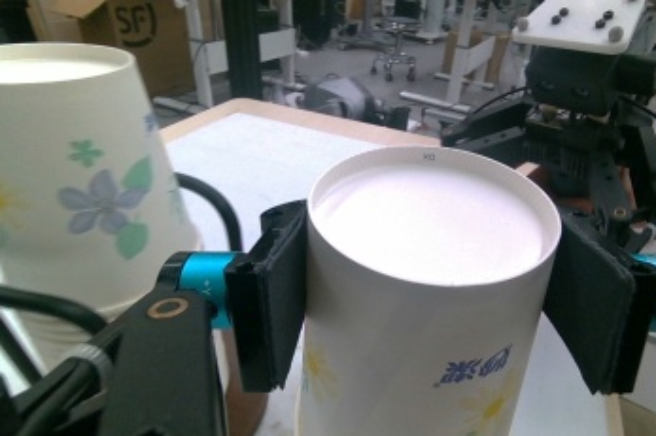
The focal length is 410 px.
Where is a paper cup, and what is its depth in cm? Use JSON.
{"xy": [433, 231], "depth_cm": 9.0}
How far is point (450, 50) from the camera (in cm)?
323.4
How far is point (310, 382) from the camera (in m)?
0.102
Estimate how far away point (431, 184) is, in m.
0.107
